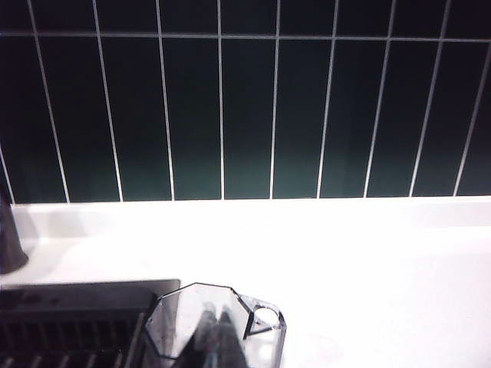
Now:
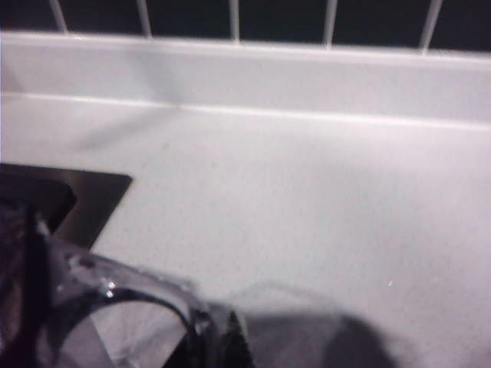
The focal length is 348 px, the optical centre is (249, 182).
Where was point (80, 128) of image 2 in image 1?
[136, 255]
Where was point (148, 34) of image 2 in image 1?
[172, 198]
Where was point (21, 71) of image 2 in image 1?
[90, 224]
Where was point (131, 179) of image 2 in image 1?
[180, 280]
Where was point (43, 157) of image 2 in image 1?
[123, 275]
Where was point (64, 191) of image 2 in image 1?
[149, 290]
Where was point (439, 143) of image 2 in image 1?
[334, 242]
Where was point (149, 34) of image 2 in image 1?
[173, 198]
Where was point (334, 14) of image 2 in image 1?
[271, 183]
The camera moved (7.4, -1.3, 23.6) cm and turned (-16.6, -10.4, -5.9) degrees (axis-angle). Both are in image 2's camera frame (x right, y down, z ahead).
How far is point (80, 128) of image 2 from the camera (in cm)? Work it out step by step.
In image 1: (136, 255)
Lens distortion: small
Without the rotation = (136, 255) rotated by (16.6, 10.4, 5.9) degrees = (203, 144)
Shift in x = 203 - 80 = 123 px
Pixels from centre = 203 - 249 = -46 px
Depth = (focal length * move right - pixels from centre * move ahead) / shift = (348 * 7.4 - (-46) * 23.6) / 123 = (2575.2 - (-1085.6)) / 123 = 3660.8 / 123 = 29.8 cm
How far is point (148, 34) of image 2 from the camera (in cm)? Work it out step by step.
In image 1: (172, 198)
Lens distortion: small
Without the rotation = (172, 198) rotated by (16.6, 10.4, 5.9) degrees = (239, 91)
Shift in x = 239 - 148 = 91 px
Pixels from centre = 239 - 249 = -10 px
Depth = (focal length * move right - pixels from centre * move ahead) / shift = (348 * 7.4 - (-10) * 23.6) / 91 = (2575.2 - (-236)) / 91 = 2811.2 / 91 = 30.9 cm
